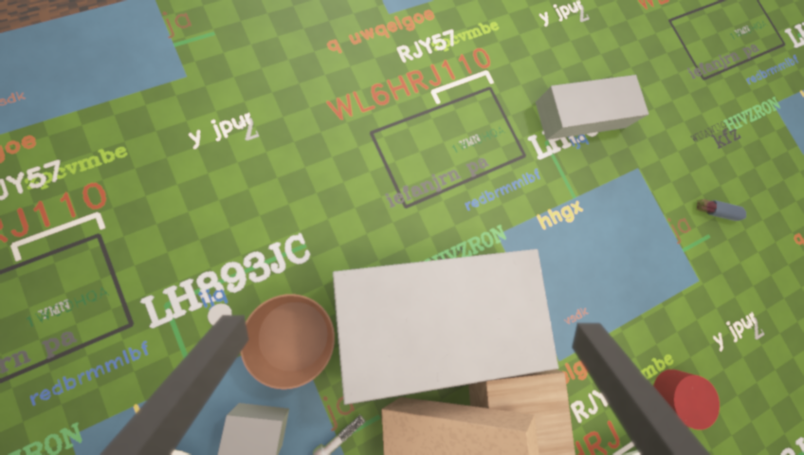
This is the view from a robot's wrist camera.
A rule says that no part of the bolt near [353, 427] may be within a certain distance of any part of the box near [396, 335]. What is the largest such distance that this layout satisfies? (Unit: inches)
1.1
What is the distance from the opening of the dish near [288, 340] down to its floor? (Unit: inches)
0.9
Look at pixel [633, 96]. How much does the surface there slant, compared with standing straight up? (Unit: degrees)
90
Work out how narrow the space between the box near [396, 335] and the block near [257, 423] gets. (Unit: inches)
2.1
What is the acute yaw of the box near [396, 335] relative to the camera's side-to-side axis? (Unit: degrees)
7
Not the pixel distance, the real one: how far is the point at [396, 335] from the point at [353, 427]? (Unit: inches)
4.0
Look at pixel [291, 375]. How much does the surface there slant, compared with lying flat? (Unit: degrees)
72
